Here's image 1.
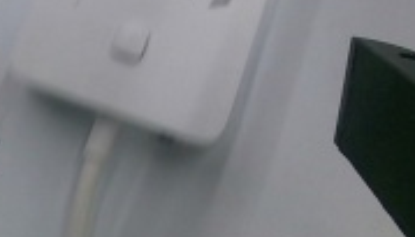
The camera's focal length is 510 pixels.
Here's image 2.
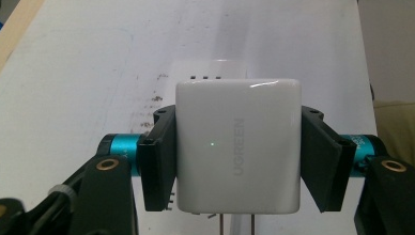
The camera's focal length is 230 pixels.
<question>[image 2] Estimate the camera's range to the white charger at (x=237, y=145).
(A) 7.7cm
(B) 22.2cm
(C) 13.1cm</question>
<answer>A</answer>
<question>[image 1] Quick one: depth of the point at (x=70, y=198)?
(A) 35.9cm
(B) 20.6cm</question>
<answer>B</answer>
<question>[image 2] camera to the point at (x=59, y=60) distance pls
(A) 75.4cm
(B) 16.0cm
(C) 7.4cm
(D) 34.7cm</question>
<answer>D</answer>
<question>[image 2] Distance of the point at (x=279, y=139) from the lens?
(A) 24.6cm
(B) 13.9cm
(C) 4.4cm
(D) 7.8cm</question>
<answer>D</answer>
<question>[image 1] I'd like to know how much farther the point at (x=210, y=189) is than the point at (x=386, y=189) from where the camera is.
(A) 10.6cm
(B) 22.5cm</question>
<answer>A</answer>
